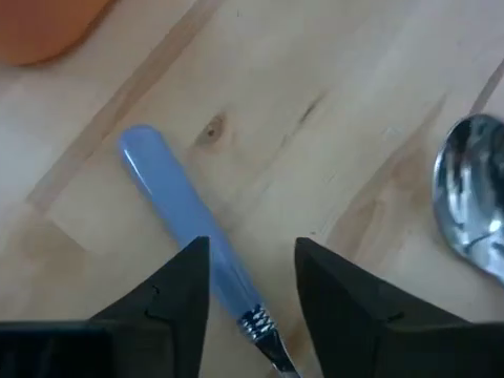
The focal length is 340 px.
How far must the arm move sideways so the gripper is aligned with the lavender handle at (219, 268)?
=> 11 millimeters left, approximately.
